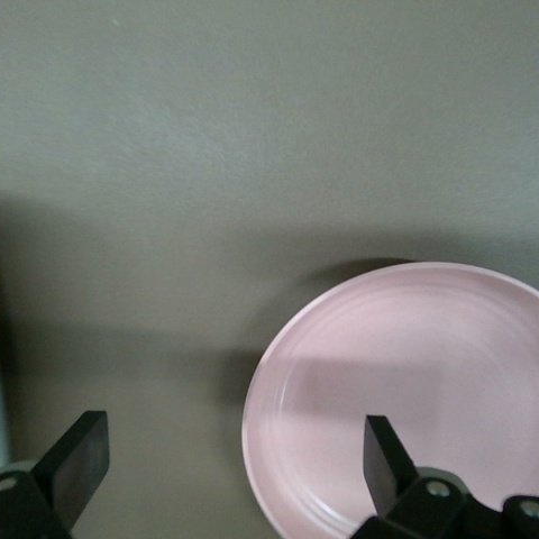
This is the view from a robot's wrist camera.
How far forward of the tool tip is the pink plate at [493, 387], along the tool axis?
Close to 9cm.
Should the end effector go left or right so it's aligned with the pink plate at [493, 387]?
Confirmed: right.
